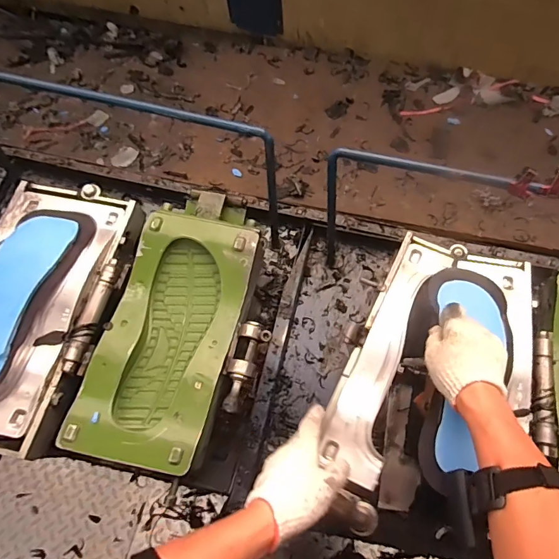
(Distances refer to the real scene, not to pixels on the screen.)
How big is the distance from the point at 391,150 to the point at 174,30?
0.732 m

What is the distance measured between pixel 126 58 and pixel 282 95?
1.529ft

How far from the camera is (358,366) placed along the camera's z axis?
56.1 centimetres

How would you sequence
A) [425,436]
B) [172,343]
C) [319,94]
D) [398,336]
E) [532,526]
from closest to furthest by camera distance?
[532,526] → [425,436] → [398,336] → [172,343] → [319,94]

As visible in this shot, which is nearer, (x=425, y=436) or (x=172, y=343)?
(x=425, y=436)

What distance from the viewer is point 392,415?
0.685 m

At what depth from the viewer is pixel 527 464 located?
0.341 meters

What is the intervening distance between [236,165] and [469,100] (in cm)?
59.8

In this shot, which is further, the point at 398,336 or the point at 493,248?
the point at 493,248

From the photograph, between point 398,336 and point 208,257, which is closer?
point 398,336

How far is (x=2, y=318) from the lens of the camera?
62.5 cm

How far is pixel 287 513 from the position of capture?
1.330 feet

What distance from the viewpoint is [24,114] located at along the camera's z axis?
46.30 inches

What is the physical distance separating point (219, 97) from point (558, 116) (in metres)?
0.843

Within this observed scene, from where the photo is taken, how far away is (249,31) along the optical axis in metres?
1.187

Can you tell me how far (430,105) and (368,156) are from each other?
1.817 ft

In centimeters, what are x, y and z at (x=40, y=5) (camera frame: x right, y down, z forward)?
(-63.1, -74.4, 126.1)

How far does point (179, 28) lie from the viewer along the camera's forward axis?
1.231 metres

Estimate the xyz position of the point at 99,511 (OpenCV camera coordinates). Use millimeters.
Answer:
(-561, 749, 1430)

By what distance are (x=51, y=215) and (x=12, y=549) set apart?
1289mm

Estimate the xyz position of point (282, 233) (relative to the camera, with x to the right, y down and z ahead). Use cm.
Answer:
(1.4, -9.2, 84.4)

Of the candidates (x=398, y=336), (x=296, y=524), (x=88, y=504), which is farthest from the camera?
(x=88, y=504)

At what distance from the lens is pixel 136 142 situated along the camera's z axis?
1.044 m
